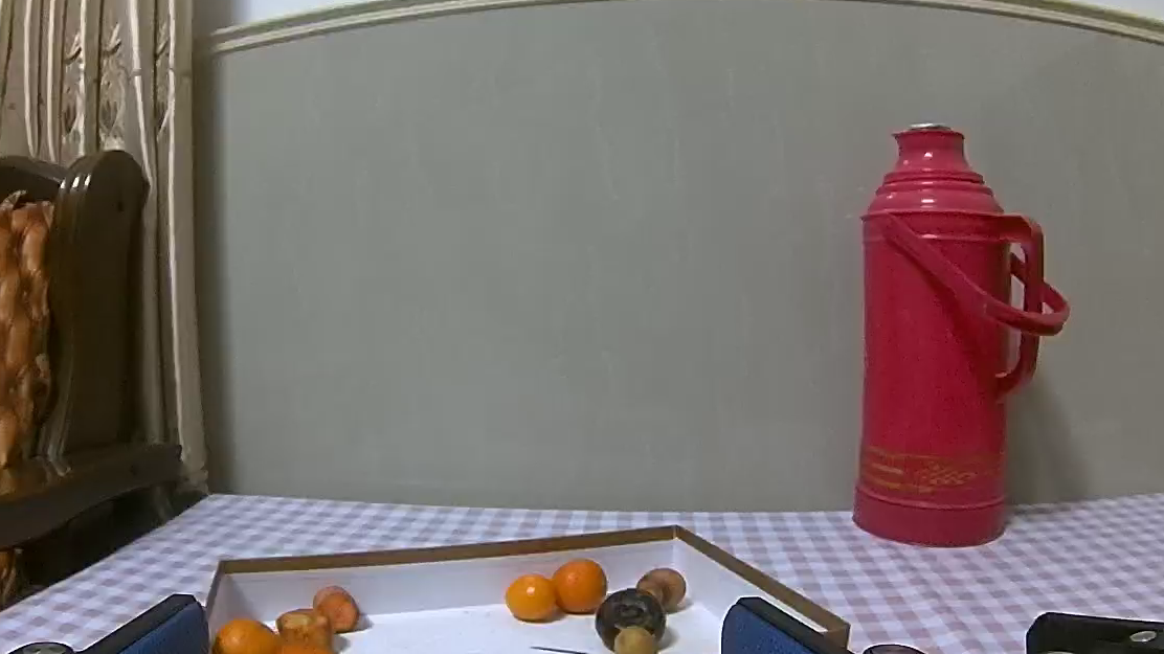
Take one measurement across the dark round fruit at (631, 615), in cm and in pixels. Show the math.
Real span ≈ 4.1 cm
Endpoints: (596, 622), (663, 610)
Span in pixels = √((663 - 596)² + (622 - 610)²) = 68 px
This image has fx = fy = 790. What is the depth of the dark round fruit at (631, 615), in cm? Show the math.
Distance = focal length · real span / span in pixels = 790 · 4.1 / 68 = 47.6 cm
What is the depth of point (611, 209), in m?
0.77
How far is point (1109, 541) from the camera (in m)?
0.53
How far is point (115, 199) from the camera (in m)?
0.77
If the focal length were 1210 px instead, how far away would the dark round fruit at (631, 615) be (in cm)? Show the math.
Distance = focal length · real span / span in pixels = 1210 · 4.1 / 68 = 73.0 cm
